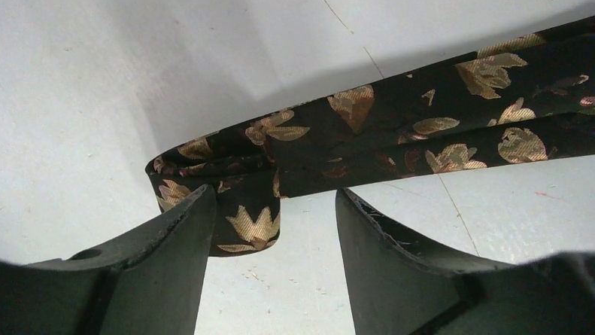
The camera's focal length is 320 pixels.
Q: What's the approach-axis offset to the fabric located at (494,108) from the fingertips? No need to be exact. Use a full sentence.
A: The fingertips would come level with the fabric located at (494,108) after a forward move of 3 cm.
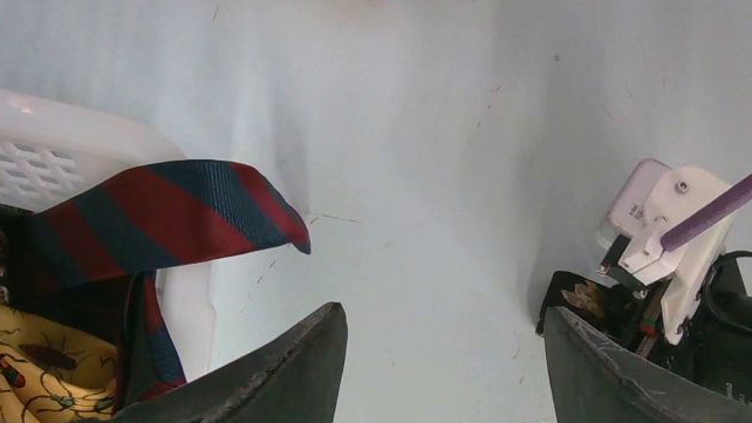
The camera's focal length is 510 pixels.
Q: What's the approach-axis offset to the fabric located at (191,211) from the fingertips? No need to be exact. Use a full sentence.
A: The fingertips would come level with the fabric located at (191,211) after a forward move of 4 cm.
